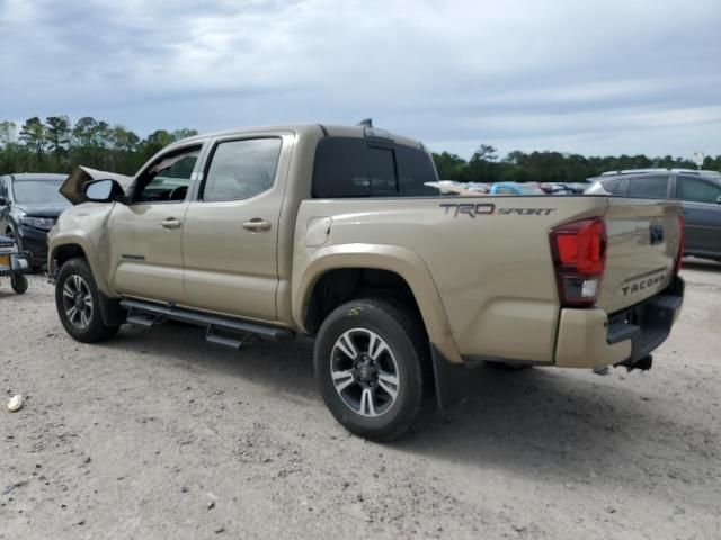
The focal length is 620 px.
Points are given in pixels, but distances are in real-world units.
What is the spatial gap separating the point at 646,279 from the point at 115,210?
4.36 meters

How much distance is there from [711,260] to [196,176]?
10.5 m

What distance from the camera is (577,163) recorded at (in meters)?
14.4

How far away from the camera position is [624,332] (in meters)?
3.25

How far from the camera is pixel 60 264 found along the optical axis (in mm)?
6469

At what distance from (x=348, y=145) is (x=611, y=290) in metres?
2.12

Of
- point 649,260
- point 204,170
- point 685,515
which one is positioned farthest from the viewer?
point 204,170

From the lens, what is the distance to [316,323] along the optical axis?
4188 millimetres

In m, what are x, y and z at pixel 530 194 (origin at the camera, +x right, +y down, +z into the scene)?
(0.89, -0.40, 3.25)

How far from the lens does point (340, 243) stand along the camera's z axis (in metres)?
3.77

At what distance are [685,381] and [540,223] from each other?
2.85 metres

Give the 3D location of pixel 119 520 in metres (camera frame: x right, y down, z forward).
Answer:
(-1.13, 1.18, 2.93)

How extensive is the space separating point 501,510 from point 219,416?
2014mm

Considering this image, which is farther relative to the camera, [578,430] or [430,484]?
[578,430]

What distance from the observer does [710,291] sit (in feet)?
29.1

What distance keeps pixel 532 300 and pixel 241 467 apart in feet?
6.00

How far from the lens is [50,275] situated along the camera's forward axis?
6.34 meters

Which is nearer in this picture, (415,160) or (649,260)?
(649,260)

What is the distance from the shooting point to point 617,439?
391 centimetres

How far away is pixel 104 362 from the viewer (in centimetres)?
541

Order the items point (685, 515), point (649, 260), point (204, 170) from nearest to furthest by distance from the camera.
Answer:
point (685, 515) < point (649, 260) < point (204, 170)

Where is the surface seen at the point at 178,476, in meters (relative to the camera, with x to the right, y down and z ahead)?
(-0.98, 1.11, 3.35)
